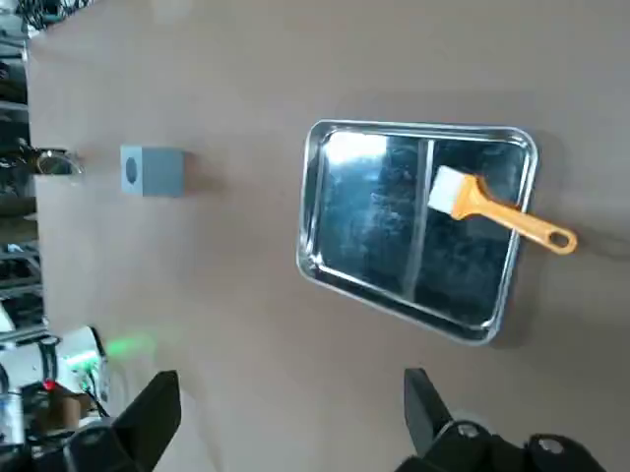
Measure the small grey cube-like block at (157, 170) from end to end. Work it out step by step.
True span ~ 11.6 cm
Edge pixels: (122, 169), (184, 172)
Apparent span = sqrt((184 - 122)**2 + (172 - 169)**2) = 62 px
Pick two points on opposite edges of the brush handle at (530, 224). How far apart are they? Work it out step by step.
True span ~ 9.0 cm
Edge pixels: (480, 200), (575, 247)
Apparent span = sqrt((575 - 480)**2 + (247 - 200)**2) = 106 px
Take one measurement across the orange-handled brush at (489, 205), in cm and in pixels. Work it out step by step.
True span ~ 13.9 cm
Edge pixels: (433, 186), (575, 234)
Apparent span = sqrt((575 - 433)**2 + (234 - 186)**2) = 150 px
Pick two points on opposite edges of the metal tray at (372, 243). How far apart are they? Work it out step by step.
True span ~ 20.6 cm
Edge pixels: (385, 309), (428, 124)
Apparent span = sqrt((428 - 385)**2 + (309 - 124)**2) = 190 px
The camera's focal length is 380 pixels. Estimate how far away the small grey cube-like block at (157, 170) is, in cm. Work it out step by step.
Depth = focal length * true span / apparent span = 380 * 11.6 / 62 = 71.1 cm
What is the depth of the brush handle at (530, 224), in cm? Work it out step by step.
Depth = focal length * true span / apparent span = 380 * 9.0 / 106 = 32.3 cm
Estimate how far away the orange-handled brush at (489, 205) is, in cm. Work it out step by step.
Depth = focal length * true span / apparent span = 380 * 13.9 / 150 = 35.2 cm
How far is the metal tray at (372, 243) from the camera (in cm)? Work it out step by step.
Depth = focal length * true span / apparent span = 380 * 20.6 / 190 = 41.2 cm
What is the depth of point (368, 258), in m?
0.462
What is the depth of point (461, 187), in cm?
37.3
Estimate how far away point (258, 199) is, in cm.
59.0
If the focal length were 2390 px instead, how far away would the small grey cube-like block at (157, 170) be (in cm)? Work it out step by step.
Depth = focal length * true span / apparent span = 2390 * 11.6 / 62 = 447.2 cm
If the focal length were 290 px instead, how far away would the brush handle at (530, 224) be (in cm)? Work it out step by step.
Depth = focal length * true span / apparent span = 290 * 9.0 / 106 = 24.6 cm
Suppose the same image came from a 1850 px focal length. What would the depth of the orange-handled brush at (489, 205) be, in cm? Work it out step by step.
Depth = focal length * true span / apparent span = 1850 * 13.9 / 150 = 171.4 cm
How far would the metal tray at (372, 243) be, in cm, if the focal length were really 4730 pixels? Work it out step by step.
Depth = focal length * true span / apparent span = 4730 * 20.6 / 190 = 512.8 cm
